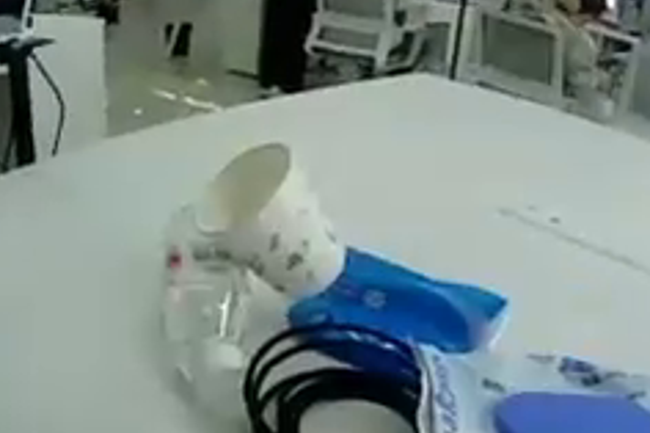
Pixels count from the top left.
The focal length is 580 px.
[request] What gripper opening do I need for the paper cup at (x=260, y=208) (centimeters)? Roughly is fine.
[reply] about 6 cm
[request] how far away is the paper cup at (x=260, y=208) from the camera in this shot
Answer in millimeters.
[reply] about 328 mm
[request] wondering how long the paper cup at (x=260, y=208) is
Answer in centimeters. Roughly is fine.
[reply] about 10 cm
